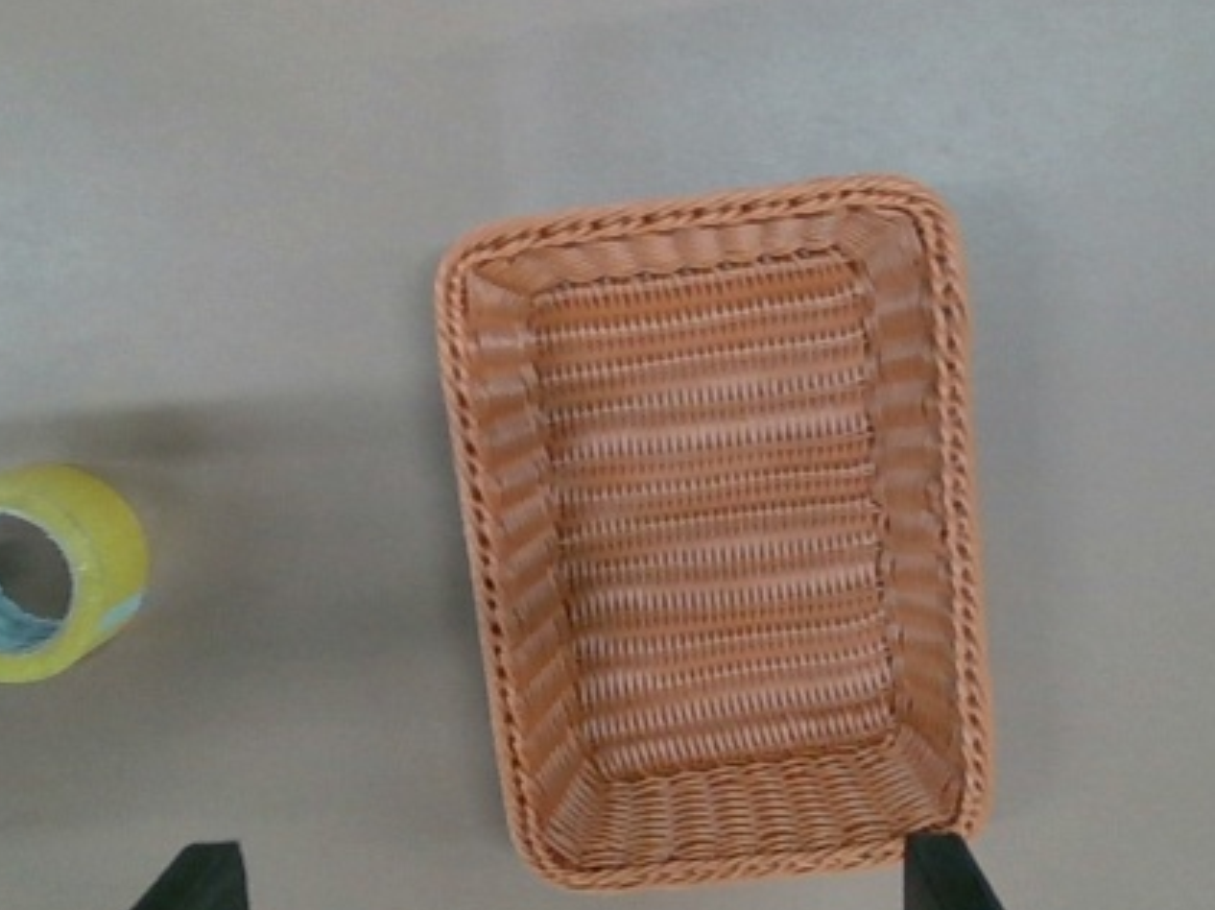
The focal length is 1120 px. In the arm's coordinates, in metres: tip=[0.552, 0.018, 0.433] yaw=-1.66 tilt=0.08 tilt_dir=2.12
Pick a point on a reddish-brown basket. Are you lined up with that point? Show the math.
Reddish-brown basket: pixel (712, 404)
Where the gripper would land: (676, 431)
Offset right in the picture ≈ 0.019 m
Offset up in the picture ≈ 0.014 m
Picture right, in the arm's axes = (cos(yaw), sin(yaw)) = (cos(-1.66), sin(-1.66)) = (-0.089, -0.996)
Picture up, in the arm's axes = (-sin(yaw), cos(yaw)) = (0.996, -0.089)
Move = offset right * picture right + offset up * picture up = 0.019 * (-0.089, -0.996) + 0.014 * (0.996, -0.089) = (0.012, -0.020) m
Goal = tip + move = (0.552, 0.018) + (0.012, -0.020) = (0.564, -0.002) m
Length of the move = sqrt(0.012^2 + (-0.020)^2) = 0.023 m
Lined up (within 0.02 m)? 0.023 >= 0.02, so no
